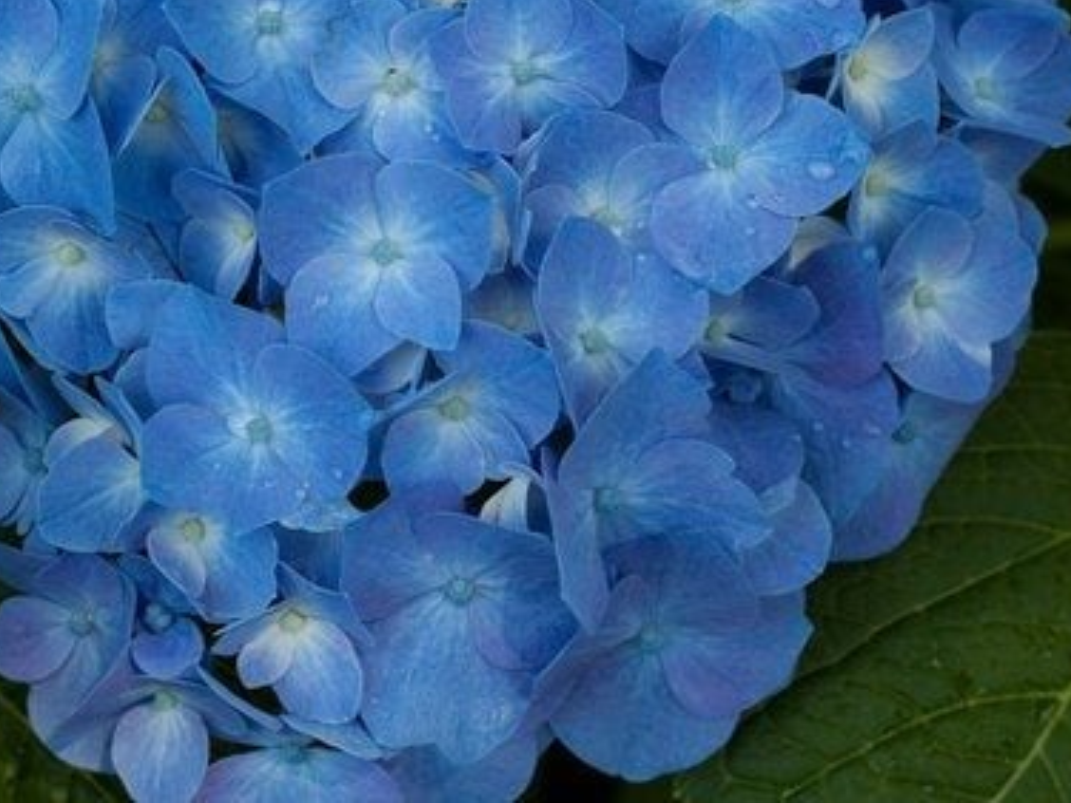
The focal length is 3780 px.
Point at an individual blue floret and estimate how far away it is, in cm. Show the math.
Position in the image: (744, 160)
Endpoints: (730, 291), (753, 38)
Span in the image = sqrt((753 - 730)^2 + (291 - 38)^2) = 254 px
Actual span: about 3.5 cm
Distance = focal length * actual span / span in the image = 3780 * 3.5 / 254 = 52.1 cm
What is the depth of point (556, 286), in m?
0.511
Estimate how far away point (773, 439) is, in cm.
53.9
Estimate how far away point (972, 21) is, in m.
0.561
